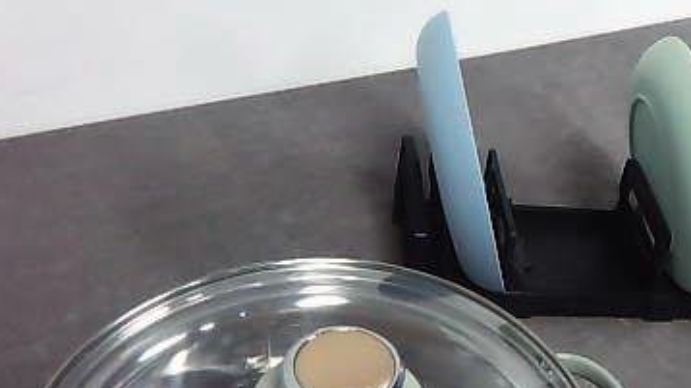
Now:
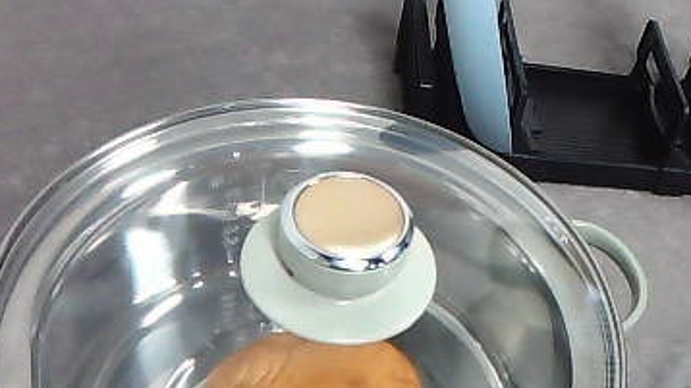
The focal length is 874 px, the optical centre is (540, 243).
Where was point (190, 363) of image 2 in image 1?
out of view
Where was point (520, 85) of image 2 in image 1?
[509, 228]
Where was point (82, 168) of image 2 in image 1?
[103, 338]
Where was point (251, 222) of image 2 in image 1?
[259, 376]
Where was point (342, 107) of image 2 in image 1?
[340, 263]
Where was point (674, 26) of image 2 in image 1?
[654, 161]
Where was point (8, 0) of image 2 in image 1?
[35, 182]
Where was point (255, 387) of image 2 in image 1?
out of view
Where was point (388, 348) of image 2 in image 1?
out of view
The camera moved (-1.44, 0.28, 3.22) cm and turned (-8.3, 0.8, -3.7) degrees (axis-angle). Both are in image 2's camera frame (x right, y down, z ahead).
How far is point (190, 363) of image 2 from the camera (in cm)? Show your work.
Match in image 1: out of view, so can't triangulate
Depth ≈ 42.2 cm
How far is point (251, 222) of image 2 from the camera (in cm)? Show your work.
Match in image 1: (259, 376)
Lens distortion: small
Without the rotation = (259, 376) rotated by (8.3, -0.8, 3.7) degrees = (244, 230)
Disparity in y = 230 - 222 = 8 px, too small to triangulate
Depth ≈ 42.3 cm
